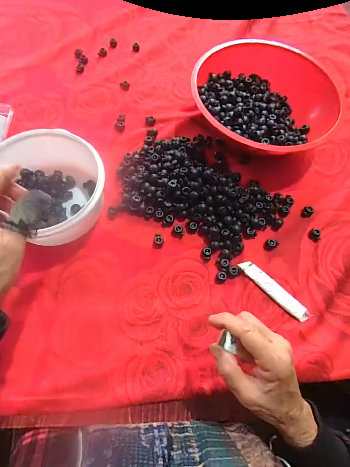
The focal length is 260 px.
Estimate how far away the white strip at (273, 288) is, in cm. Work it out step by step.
Opposite edges: (241, 262), (307, 319)
Actual size ≈ 12.4 cm
Size in pixels = √((307 - 241)² + (319 - 262)²) = 87 px
Depth = focal length · actual size / size in pixels = 260 · 12.4 / 87 = 37.1 cm
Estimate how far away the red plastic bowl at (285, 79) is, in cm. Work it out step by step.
Opposite edges: (191, 94), (343, 94)
Actual size ≈ 26.9 cm
Size in pixels = 343 - 191 = 152 px
Depth = focal length · actual size / size in pixels = 260 · 26.9 / 152 = 46.0 cm
